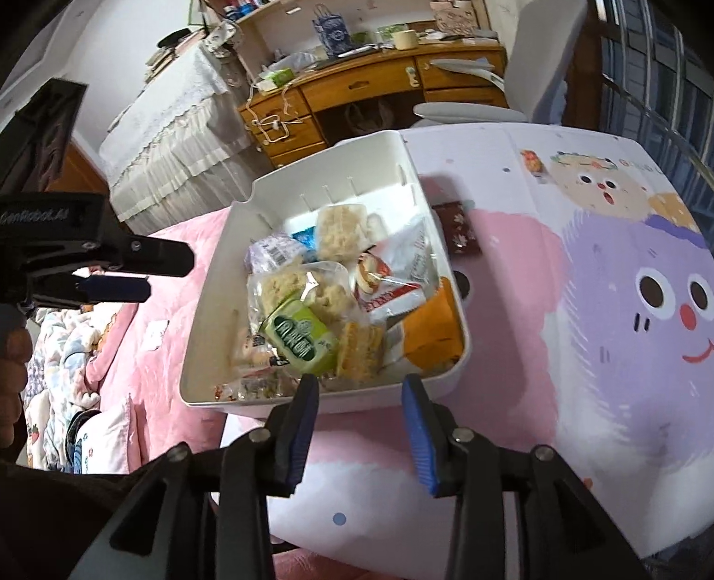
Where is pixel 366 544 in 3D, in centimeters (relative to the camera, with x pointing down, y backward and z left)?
(21.3, -16.5, -0.7)

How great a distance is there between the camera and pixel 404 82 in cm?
88.7

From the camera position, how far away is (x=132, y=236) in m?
0.10

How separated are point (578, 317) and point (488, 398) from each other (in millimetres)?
121

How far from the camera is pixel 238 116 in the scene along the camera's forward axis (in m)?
1.19

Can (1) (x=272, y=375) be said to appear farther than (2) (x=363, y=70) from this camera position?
No

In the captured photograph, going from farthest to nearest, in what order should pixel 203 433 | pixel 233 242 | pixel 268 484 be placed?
pixel 203 433
pixel 233 242
pixel 268 484

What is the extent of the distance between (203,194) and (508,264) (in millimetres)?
1673

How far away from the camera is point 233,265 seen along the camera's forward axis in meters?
0.34

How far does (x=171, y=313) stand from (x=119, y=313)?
328 mm

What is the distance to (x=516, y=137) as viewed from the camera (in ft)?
1.26

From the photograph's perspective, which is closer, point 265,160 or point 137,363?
point 137,363

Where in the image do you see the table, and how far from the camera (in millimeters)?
(520, 267), 258 millimeters

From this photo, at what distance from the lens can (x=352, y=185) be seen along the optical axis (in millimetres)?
392

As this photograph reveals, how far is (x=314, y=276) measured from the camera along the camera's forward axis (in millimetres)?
262

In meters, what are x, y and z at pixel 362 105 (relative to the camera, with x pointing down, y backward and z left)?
(-1.053, -1.362, -0.026)

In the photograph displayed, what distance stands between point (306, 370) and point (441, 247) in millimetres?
138

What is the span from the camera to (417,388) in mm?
104
